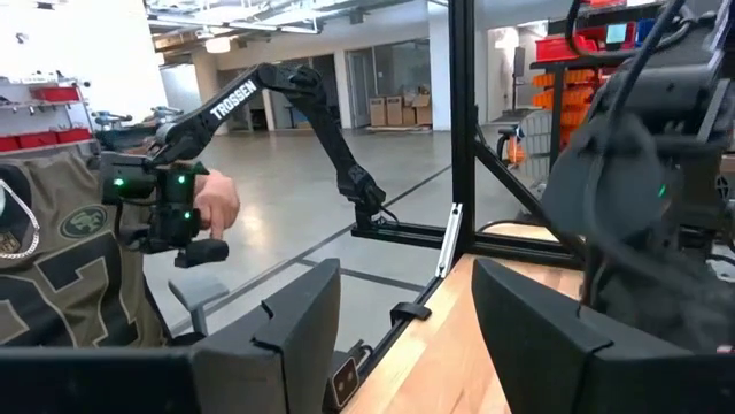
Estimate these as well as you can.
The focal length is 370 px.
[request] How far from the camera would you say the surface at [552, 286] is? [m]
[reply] 0.623 m
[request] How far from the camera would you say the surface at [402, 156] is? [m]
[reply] 5.175 m
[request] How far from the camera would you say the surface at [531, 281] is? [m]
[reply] 0.087 m
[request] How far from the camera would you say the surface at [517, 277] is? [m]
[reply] 0.089 m
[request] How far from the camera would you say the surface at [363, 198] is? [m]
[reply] 0.852 m
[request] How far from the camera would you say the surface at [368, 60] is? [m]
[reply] 5.898 m
